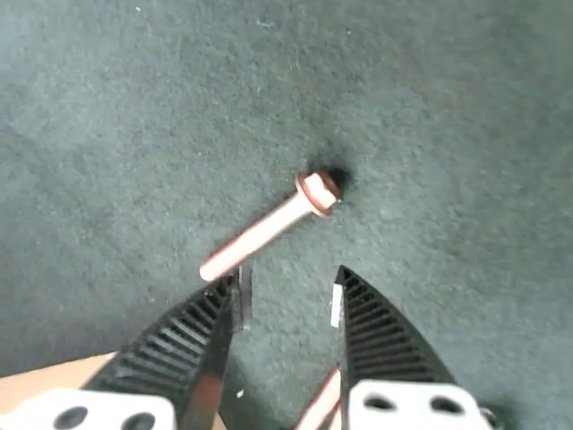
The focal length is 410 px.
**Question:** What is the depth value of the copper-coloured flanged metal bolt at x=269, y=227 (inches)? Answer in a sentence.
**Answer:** The photo places the copper-coloured flanged metal bolt at x=269, y=227 at a depth of 6.3 inches.

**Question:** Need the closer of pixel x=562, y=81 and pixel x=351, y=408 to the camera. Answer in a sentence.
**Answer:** Looking at pixel x=562, y=81 and pixel x=351, y=408, what sits nearer the lens is pixel x=351, y=408.

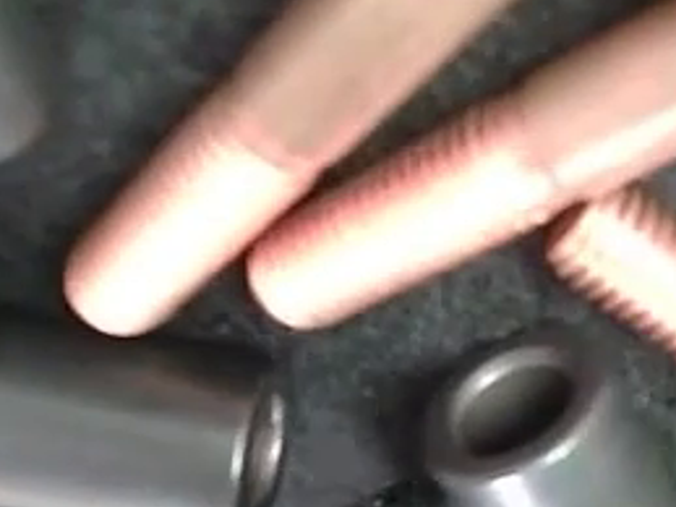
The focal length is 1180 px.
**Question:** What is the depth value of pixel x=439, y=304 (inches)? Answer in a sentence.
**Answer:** The photo places pixel x=439, y=304 at a depth of 4.8 inches.

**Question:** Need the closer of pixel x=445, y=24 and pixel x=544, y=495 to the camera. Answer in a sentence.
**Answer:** Looking at pixel x=445, y=24 and pixel x=544, y=495, what sits nearer the lens is pixel x=445, y=24.

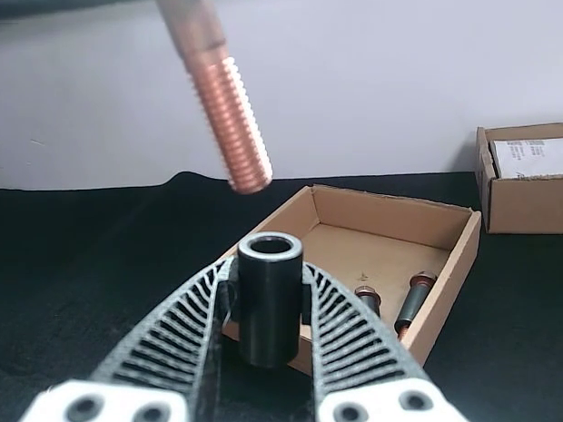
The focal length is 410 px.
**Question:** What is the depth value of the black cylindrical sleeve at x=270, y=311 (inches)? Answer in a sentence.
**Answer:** The photo places the black cylindrical sleeve at x=270, y=311 at a depth of 4.8 inches.

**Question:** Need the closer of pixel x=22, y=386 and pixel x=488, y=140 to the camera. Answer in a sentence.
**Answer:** Looking at pixel x=22, y=386 and pixel x=488, y=140, what sits nearer the lens is pixel x=22, y=386.

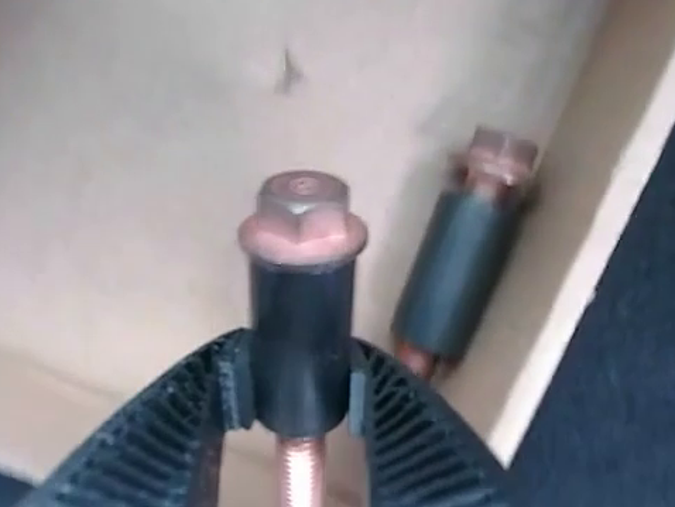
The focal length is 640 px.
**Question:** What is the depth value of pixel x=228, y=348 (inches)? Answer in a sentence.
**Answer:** The photo places pixel x=228, y=348 at a depth of 4.8 inches.

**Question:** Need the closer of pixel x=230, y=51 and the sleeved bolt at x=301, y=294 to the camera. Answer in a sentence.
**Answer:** Looking at pixel x=230, y=51 and the sleeved bolt at x=301, y=294, what sits nearer the lens is the sleeved bolt at x=301, y=294.

